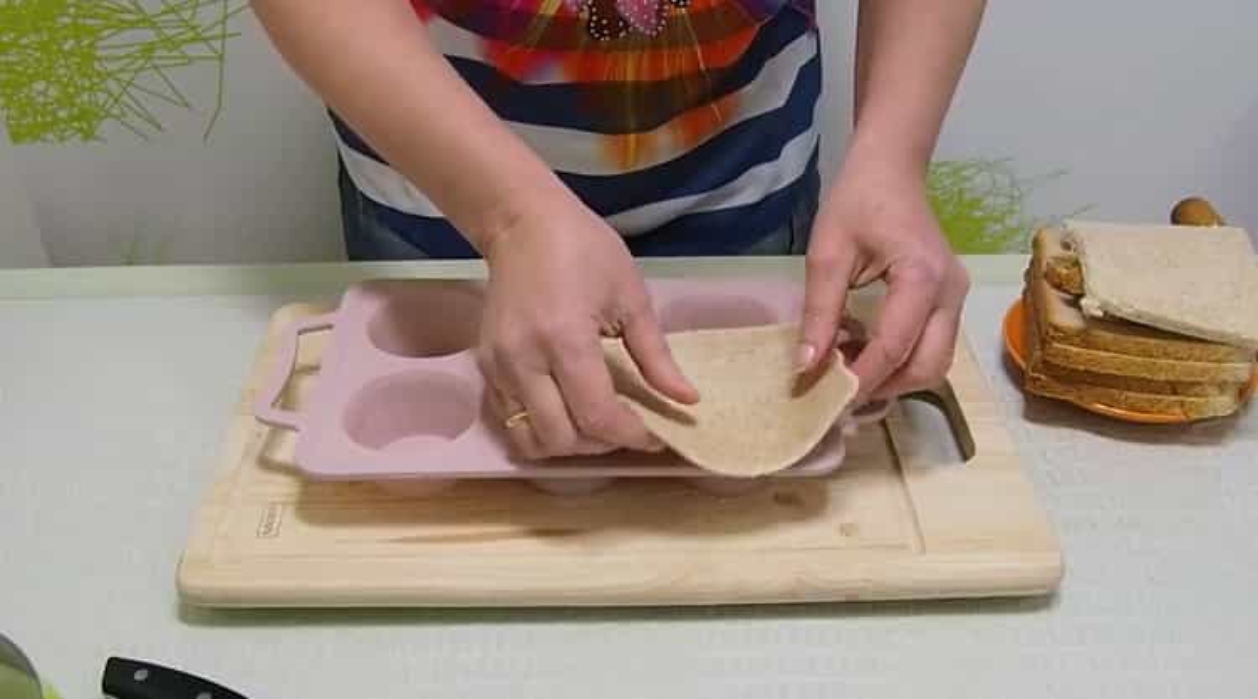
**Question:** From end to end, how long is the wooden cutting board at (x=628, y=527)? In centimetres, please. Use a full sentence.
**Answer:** The length of the wooden cutting board at (x=628, y=527) is about 39.5 centimetres.

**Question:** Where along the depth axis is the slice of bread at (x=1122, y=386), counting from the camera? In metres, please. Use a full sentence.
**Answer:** Seen from the camera, the slice of bread at (x=1122, y=386) lies at a depth of 1.031 metres.

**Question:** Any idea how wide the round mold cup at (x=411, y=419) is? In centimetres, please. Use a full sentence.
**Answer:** In reality, the round mold cup at (x=411, y=419) is 6.3 centimetres wide.

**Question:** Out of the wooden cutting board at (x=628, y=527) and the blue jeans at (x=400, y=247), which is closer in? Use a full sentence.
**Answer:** For the wooden cutting board at (x=628, y=527) versus the blue jeans at (x=400, y=247), closer to the camera is the wooden cutting board.

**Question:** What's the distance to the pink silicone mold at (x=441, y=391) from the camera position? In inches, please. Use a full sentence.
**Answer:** Relative to the camera, the pink silicone mold at (x=441, y=391) sits at a depth of 39.3 inches.

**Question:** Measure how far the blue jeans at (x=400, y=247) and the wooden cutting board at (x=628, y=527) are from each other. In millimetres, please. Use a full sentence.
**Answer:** Taking depth into account, the blue jeans at (x=400, y=247) and the wooden cutting board at (x=628, y=527) are 309 millimetres apart.

